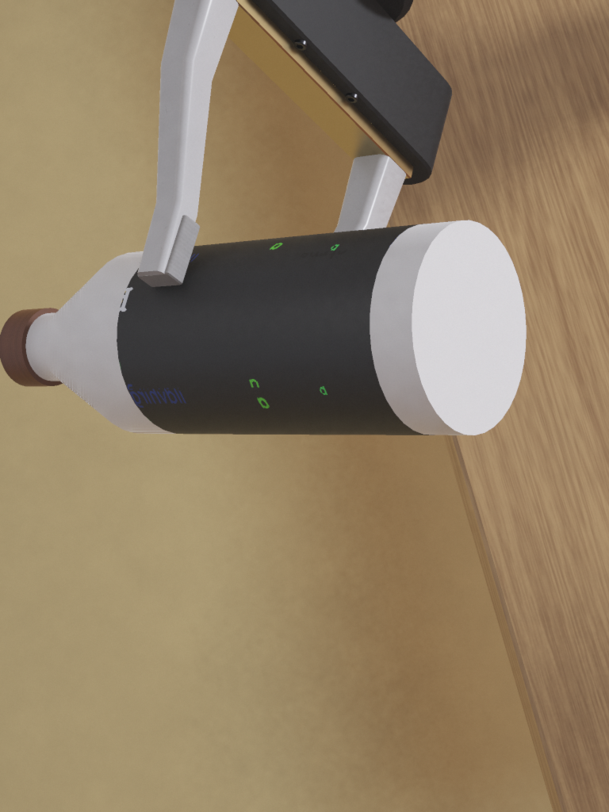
**Now determine: point 226,439 or the bottle seen at 293,337, which is farther from the camera?**
point 226,439

**Which one is less deep in the scene, point 182,224 or point 134,243?**
point 182,224

**depth check: point 463,586 vs point 447,436, which is farther**
point 463,586

**So how far away from us is point 499,306 in this picture in cm?**
approx. 48.4 cm

**Checking: how far is point 246,374 from my camera right now in cm?**
approx. 48.7 cm

**Please compute the straight-line distance between the bottle seen at 293,337 and point 226,439. Use cm.**
approx. 125.3 cm

